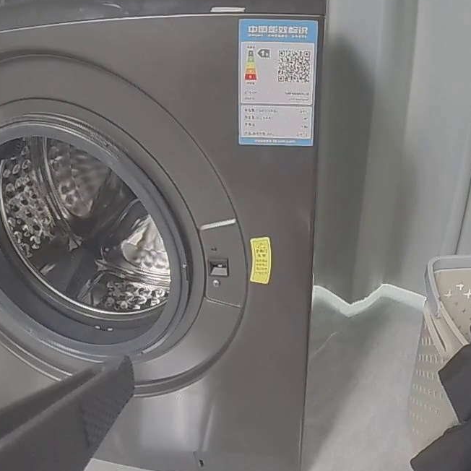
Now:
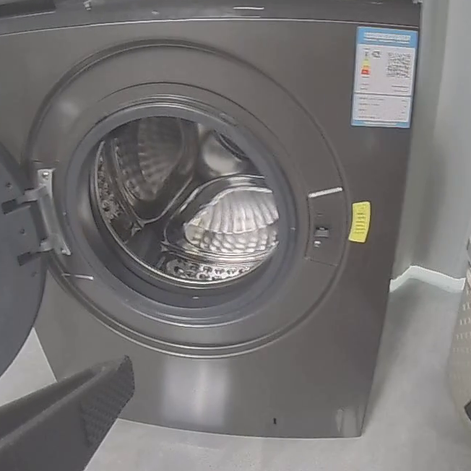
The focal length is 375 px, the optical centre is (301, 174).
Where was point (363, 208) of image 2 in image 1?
[262, 244]
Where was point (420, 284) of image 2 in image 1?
[390, 304]
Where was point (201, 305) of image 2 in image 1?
[109, 341]
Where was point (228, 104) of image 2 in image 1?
[101, 121]
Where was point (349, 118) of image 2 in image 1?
[235, 135]
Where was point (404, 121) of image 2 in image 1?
[305, 137]
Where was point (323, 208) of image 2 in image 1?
[217, 242]
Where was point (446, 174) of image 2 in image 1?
[417, 185]
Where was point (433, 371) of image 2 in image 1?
[393, 405]
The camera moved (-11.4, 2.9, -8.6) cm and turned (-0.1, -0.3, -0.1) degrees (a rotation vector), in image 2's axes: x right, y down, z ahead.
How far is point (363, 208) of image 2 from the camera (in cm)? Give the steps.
Match in image 1: (262, 244)
Lens distortion: small
Without the rotation = (262, 244) rotated by (0.1, 0.3, 0.1) degrees = (264, 243)
Parallax in x = 264 - 363 = -99 px
Pixels from centre = 264 - 301 = -37 px
Depth = (focal length * move right - pixels from centre * move ahead) / parallax = (375 * (-11.4) - (-37) * (-8.6)) / (-99) = (-4275 - 318.2) / (-99) = -4593.2 / (-99) = 46.4 cm
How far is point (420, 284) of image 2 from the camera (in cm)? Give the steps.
Match in image 1: (390, 304)
Lens distortion: too large to triangulate
Depth by eye: about 116.2 cm
